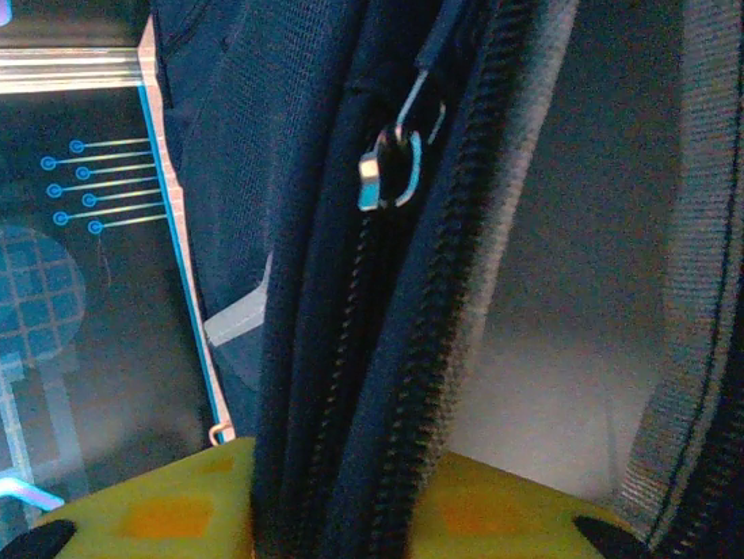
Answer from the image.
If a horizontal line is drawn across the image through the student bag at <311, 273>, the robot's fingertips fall below it.
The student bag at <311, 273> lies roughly 4.1 cm from the fingertips.
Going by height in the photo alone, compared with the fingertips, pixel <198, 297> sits higher.
